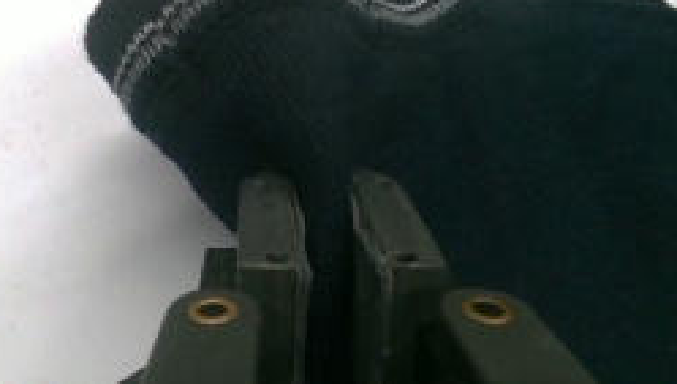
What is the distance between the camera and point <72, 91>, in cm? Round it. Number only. 16
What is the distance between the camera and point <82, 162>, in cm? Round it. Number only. 15
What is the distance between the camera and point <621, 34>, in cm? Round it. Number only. 19
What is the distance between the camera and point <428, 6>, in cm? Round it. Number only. 18
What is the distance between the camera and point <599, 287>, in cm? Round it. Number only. 13
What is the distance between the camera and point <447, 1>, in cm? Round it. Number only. 18
